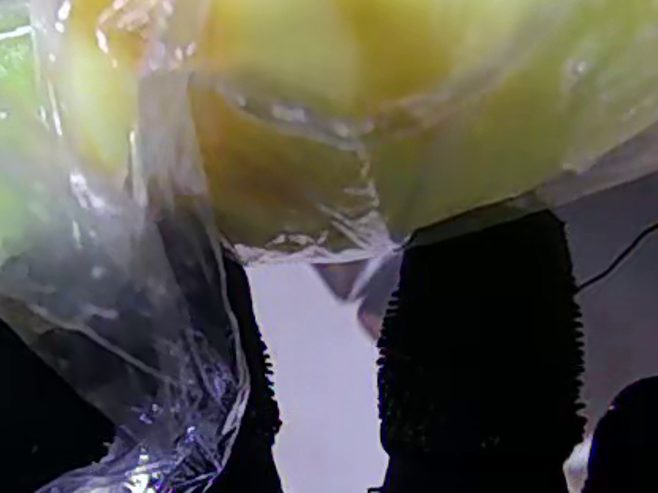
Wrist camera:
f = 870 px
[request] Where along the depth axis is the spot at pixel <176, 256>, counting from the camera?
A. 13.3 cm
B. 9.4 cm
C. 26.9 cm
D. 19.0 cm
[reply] B.
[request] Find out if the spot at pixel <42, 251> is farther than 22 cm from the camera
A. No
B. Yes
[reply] A.
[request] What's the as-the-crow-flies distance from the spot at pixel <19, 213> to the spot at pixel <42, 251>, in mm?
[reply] 5 mm
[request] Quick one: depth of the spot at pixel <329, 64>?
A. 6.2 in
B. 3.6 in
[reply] B.
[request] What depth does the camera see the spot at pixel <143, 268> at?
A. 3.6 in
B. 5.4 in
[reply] A.
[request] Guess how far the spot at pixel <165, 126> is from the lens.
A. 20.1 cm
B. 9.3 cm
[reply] B.
